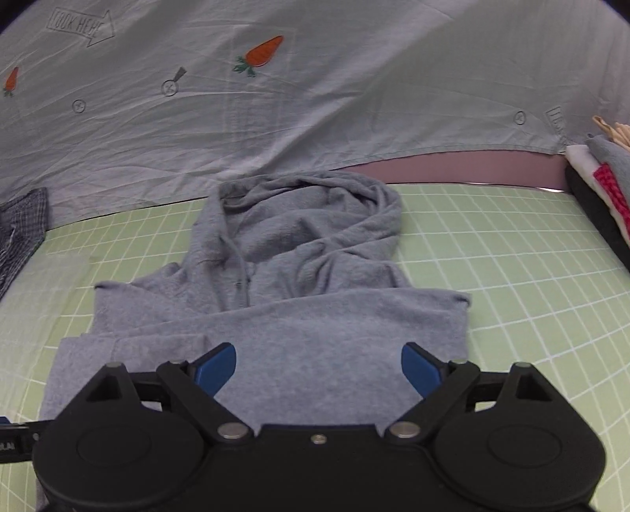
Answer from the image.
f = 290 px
I'd like to know the distance between point (414, 335) and the carrot-print cloth seen at (354, 99). Use centimeters. Just the number.
Answer: 31.7
I'd like to know the distance between the green grid mat seen at (512, 276) and point (298, 109). Use centimeters. Just the number.
Answer: 33.8
I'd like to know the distance between the grey zip hoodie seen at (315, 315) and point (104, 170). Use centimeters. Just the number.
Answer: 45.7
I'd like to know the distance between point (336, 464) and point (352, 360). Use centimeters. Just the number.
Answer: 13.1
I'd like to know the distance between point (426, 161) and point (540, 318). Use centimeters. Just the number.
Answer: 29.0
Which of the grey zip hoodie seen at (315, 315) and the green grid mat seen at (512, 276) is the camera farther from?
Answer: green grid mat
From the camera, how far is the carrot-print cloth seen at (354, 99)? Use centimeters. Just the number.
Answer: 34.6
